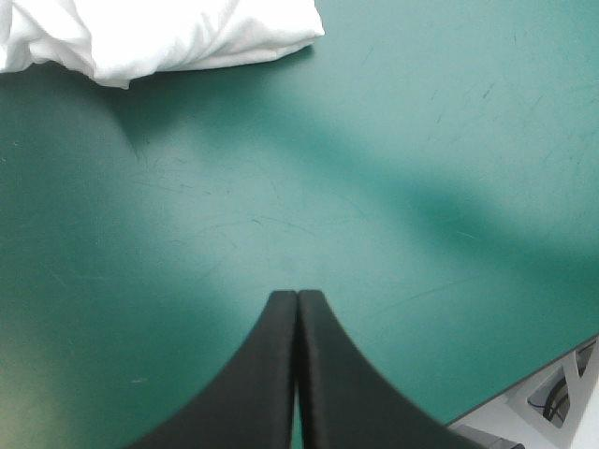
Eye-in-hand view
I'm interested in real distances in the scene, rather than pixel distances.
Calculate the distance from the point at (335,183) to the point at (428,233). Best guess: 88 mm.
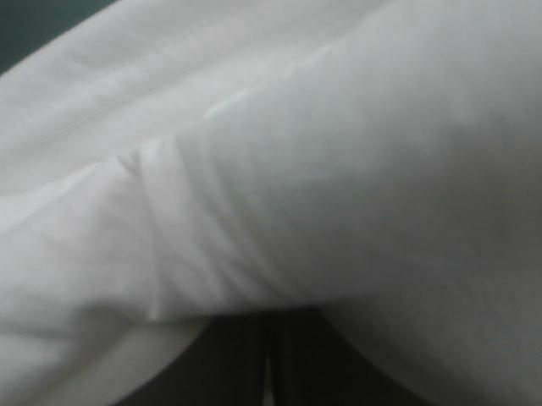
Calculate the distance from the point at (286,260) to the point at (365,370). Best guess: 38 mm.
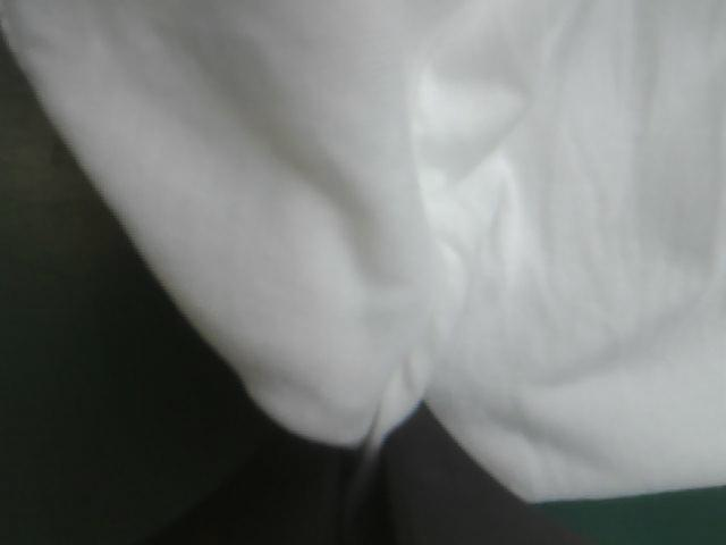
Calculate the distance from the point at (24,85) to the point at (19,131). Best guess: 7 mm.
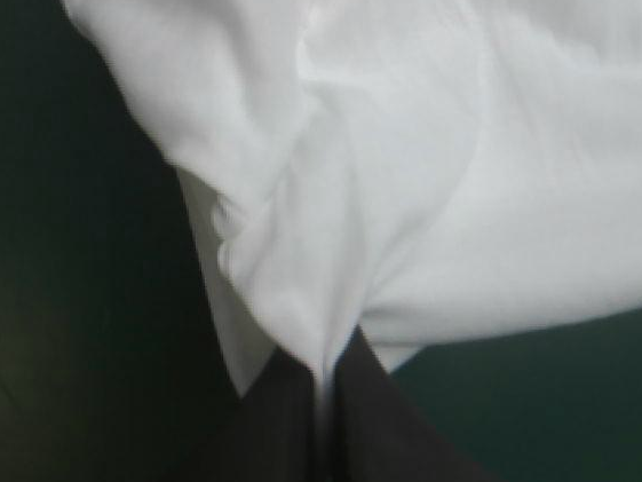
Calculate the distance from the point at (118,357) to the point at (480,439). Best guess: 114 mm.
